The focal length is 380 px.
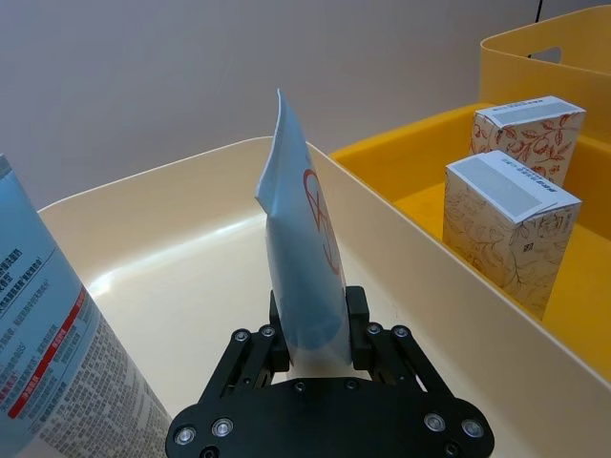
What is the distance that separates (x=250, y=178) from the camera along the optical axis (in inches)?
14.03

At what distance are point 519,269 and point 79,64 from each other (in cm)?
34.1

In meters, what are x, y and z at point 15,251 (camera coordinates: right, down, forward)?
(-0.093, 0.007, 0.120)

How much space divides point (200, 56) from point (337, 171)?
16.2 cm

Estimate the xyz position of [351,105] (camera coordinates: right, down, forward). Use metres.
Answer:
(0.052, -0.138, 0.413)

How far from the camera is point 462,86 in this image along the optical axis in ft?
1.51

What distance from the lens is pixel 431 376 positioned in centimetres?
13.5

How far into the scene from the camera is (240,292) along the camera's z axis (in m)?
0.30

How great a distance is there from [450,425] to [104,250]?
316 millimetres

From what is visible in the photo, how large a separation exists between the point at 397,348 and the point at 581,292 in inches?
7.64

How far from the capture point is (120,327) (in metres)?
0.29

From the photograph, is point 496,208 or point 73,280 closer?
point 73,280

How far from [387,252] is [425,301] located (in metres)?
0.04

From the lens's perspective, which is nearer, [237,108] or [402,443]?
[402,443]

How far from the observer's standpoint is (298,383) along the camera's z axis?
0.399ft

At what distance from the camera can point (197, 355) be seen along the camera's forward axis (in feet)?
0.86

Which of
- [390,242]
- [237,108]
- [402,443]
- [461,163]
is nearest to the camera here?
[402,443]

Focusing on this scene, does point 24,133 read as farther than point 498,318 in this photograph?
Yes

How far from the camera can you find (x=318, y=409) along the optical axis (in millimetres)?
112

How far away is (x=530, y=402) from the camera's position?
0.561ft

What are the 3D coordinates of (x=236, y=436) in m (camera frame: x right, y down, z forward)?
(-0.019, 0.058, 0.105)

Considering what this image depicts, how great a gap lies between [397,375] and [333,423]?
0.04 meters

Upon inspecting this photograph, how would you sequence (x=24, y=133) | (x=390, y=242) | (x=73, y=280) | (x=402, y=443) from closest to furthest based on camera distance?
(x=402, y=443) < (x=73, y=280) < (x=390, y=242) < (x=24, y=133)
